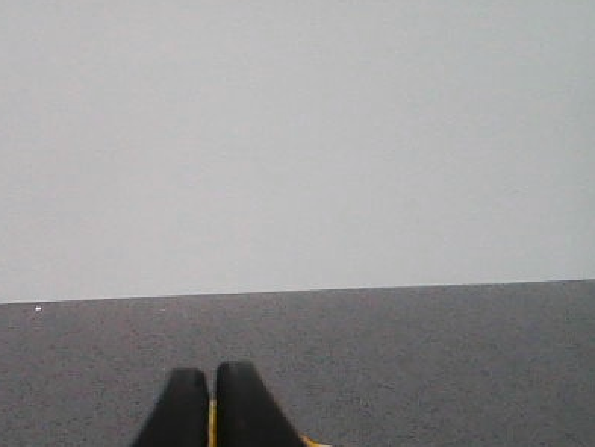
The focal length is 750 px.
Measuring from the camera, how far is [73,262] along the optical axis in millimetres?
641

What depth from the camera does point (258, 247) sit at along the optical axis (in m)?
0.656

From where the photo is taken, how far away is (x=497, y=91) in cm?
64.9

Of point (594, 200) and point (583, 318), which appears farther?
point (594, 200)

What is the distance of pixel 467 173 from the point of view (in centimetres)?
66.6

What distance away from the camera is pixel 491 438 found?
441 millimetres

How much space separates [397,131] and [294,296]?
0.166m

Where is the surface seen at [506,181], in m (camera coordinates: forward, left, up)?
(0.676, -0.178, 0.037)

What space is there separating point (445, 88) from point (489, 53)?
1.72 inches

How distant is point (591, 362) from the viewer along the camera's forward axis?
0.535 m

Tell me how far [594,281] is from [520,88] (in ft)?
0.597

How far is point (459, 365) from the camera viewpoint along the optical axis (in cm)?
52.8

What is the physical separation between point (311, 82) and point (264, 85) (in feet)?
0.127

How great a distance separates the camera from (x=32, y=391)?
0.480 meters

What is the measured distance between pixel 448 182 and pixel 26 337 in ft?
1.237

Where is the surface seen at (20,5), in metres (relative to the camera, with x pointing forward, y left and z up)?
(0.577, 0.220, 0.174)

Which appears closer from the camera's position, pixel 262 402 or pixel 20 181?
pixel 262 402

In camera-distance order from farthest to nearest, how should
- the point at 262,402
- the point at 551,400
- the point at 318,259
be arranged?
1. the point at 318,259
2. the point at 551,400
3. the point at 262,402

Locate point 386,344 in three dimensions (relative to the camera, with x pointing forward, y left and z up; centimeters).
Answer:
(56.0, -6.4, -8.9)

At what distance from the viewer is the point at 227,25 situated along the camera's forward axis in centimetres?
60.0

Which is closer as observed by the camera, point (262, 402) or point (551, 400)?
point (262, 402)

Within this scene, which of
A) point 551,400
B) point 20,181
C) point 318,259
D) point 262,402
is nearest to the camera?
point 262,402

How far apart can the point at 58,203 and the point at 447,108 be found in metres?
0.336
